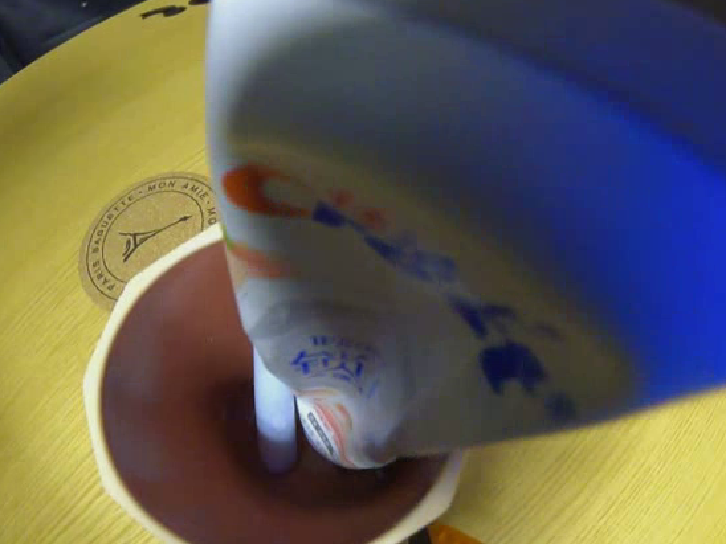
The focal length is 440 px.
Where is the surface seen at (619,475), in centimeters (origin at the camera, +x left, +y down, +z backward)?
(-10.6, 8.8, -13.0)

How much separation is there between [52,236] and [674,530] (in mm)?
373

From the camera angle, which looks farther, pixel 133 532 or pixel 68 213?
pixel 68 213

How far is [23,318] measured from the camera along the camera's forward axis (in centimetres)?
18.2

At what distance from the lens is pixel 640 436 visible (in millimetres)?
137

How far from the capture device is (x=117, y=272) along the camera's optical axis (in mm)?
190

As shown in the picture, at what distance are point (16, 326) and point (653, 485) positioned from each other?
334 mm

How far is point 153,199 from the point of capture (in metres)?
0.212

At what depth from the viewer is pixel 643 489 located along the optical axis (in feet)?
0.411

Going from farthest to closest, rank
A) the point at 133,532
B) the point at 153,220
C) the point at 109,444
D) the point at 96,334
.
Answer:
the point at 153,220
the point at 96,334
the point at 133,532
the point at 109,444

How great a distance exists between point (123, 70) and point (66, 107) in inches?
2.49

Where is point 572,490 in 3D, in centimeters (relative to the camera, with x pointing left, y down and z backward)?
(-8.4, 9.3, -13.0)

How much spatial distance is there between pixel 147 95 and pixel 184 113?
5.9 centimetres

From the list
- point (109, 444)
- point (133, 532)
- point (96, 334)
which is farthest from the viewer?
point (96, 334)

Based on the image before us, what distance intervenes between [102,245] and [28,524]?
0.577 feet

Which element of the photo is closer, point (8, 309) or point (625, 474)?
point (625, 474)

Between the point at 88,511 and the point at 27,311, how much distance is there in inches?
5.11

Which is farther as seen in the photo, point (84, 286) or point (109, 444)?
point (84, 286)

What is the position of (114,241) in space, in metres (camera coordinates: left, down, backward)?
(0.132, -0.023, -0.200)

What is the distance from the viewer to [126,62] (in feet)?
1.018

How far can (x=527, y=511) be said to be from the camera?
12.7 centimetres

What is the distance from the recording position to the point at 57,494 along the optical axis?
13.4cm

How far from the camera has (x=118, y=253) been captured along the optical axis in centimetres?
19.6
